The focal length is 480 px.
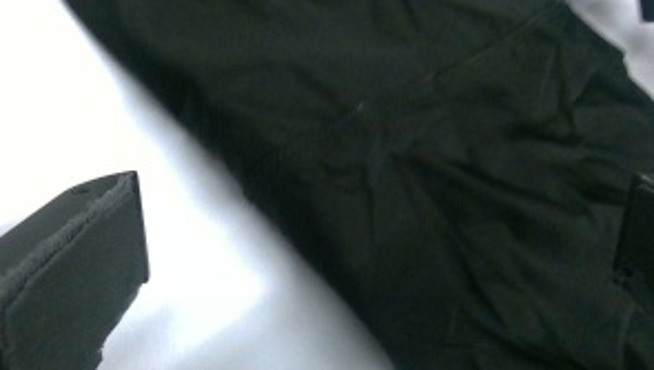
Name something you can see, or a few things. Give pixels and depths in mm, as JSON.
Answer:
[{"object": "wrinkled cloth", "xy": [400, 91], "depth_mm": 167}]

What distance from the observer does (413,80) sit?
17.2cm

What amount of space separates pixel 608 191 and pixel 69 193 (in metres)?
0.181

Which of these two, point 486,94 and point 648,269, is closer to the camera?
point 648,269

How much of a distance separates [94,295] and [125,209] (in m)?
0.014

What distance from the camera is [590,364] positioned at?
0.142 meters

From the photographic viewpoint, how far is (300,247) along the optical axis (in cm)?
13.1

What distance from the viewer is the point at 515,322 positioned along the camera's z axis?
14.0 cm

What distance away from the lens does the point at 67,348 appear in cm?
6.7

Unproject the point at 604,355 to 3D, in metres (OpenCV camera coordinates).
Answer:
(0.083, 0.051, 0.145)

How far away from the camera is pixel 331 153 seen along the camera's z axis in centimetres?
14.4

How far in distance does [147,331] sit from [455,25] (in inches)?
6.23

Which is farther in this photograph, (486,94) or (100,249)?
(486,94)

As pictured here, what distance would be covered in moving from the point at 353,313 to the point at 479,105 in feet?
0.317

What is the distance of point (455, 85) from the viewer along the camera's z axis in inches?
7.06

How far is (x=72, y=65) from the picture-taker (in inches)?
5.39

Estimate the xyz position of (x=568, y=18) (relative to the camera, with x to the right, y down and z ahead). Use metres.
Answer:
(0.112, -0.077, 0.216)

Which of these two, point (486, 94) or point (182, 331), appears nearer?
point (182, 331)
